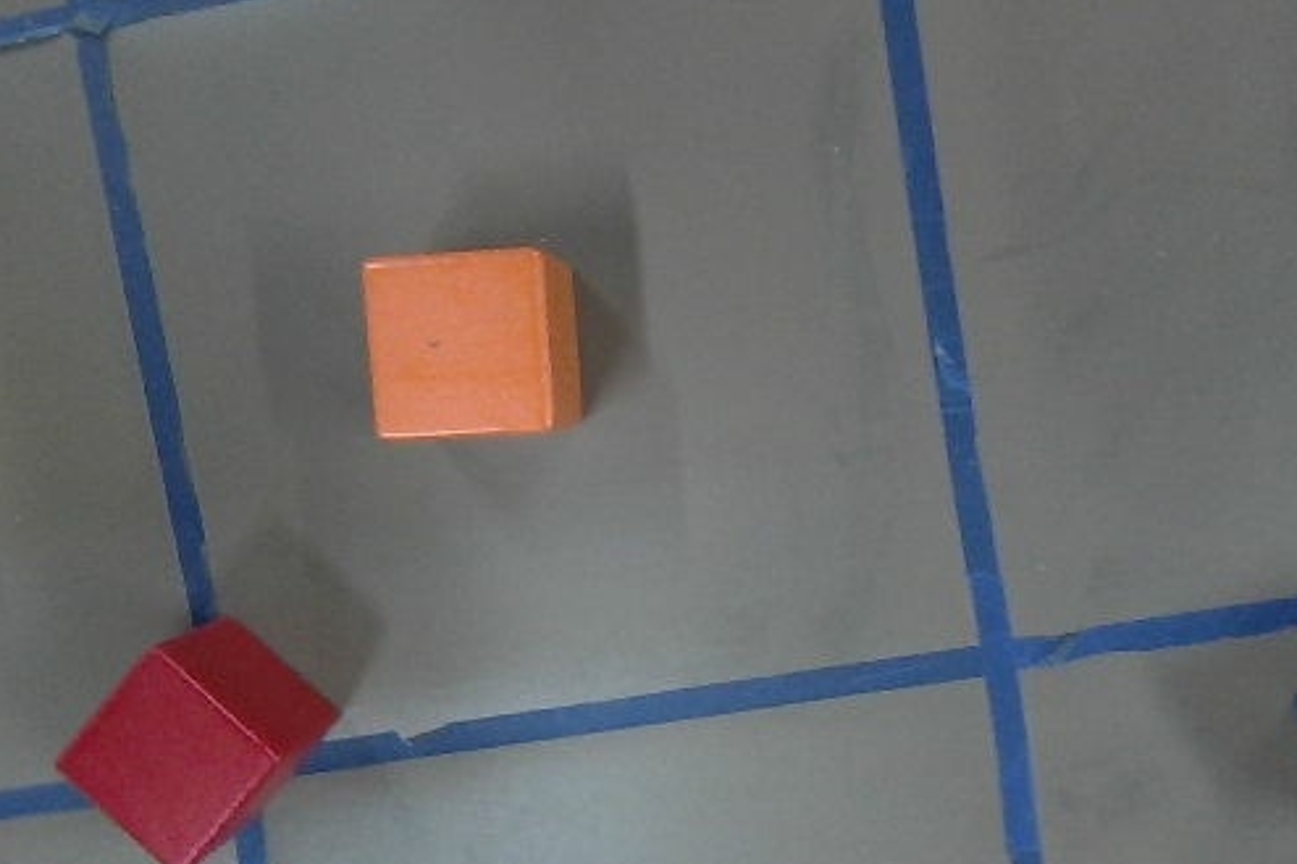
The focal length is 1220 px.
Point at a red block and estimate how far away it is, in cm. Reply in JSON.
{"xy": [211, 720], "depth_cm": 34.2}
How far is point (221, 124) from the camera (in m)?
0.373
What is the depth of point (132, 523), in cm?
38.9
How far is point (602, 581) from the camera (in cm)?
38.0
